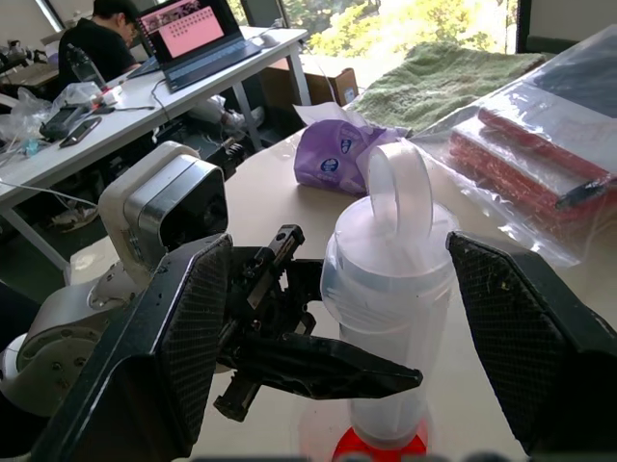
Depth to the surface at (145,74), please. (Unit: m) 1.53 m
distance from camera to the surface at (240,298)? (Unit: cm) 16 cm
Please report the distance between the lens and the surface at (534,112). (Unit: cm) 39 cm
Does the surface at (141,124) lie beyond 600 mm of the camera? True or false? true
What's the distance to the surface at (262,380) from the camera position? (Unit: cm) 15 cm
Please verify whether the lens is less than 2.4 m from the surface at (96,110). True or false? true
